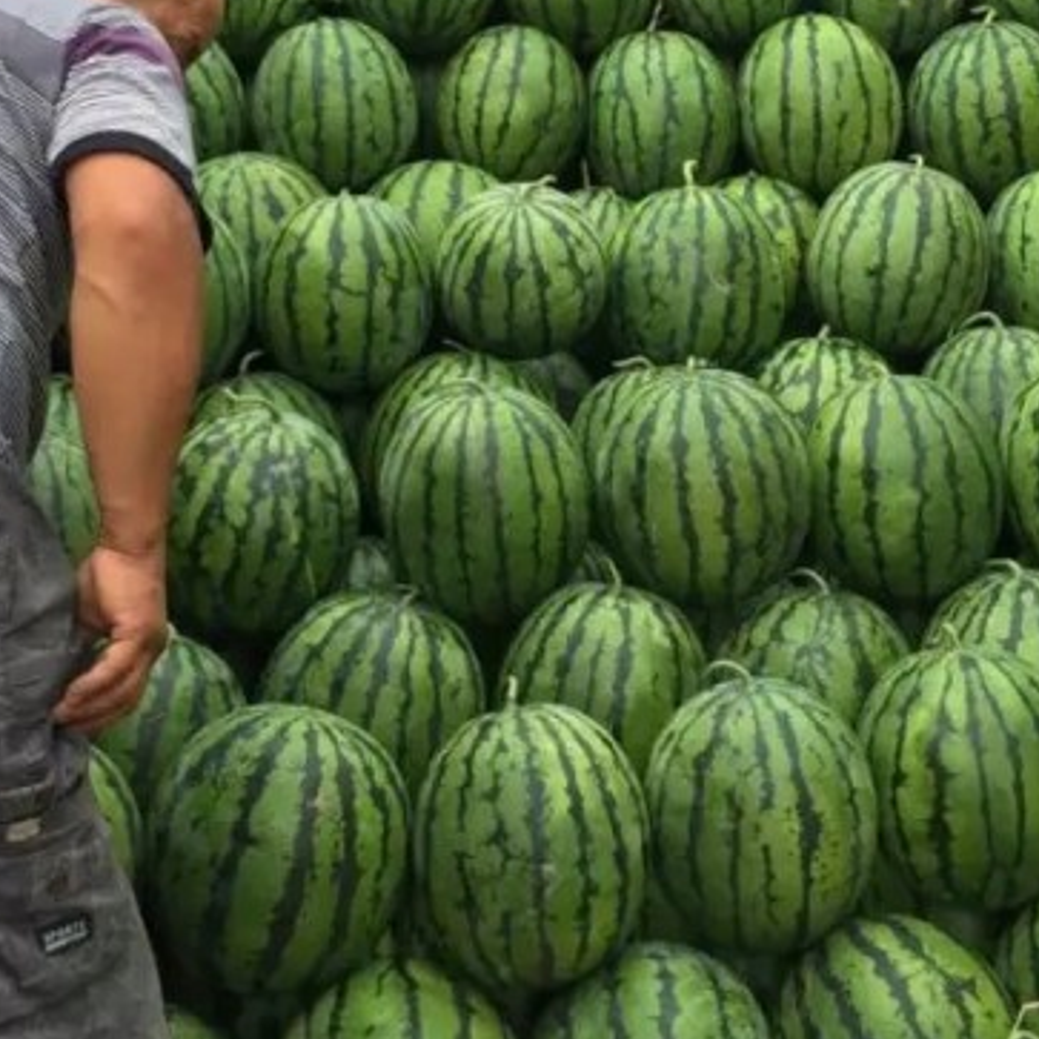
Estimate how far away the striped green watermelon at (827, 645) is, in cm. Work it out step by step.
Endpoints: (753, 606), (881, 678)
Actual size ≈ 24.5 cm
Size in pixels = √((881 − 753)² + (678 − 606)²) = 147 px
Focal length ≈ 2100 px
Distance = focal length × actual size ÷ size in pixels = 2100 × 24.5 ÷ 147 = 350.0 cm
